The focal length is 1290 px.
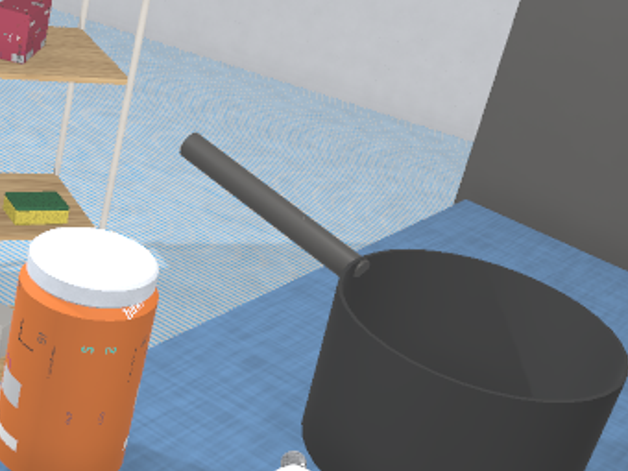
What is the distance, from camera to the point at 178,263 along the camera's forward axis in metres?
2.912

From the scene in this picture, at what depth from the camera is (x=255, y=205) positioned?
3.150 ft

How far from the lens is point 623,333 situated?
3.964 feet

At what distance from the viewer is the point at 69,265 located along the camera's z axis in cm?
74.3

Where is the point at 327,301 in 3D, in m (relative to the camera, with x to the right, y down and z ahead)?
(0.012, 0.057, 1.117)

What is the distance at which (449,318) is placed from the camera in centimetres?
99.8

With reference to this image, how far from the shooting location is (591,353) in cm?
93.8

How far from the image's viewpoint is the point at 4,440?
78.3 centimetres

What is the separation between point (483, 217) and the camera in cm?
138.7

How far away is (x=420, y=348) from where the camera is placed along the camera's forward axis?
3.302 feet
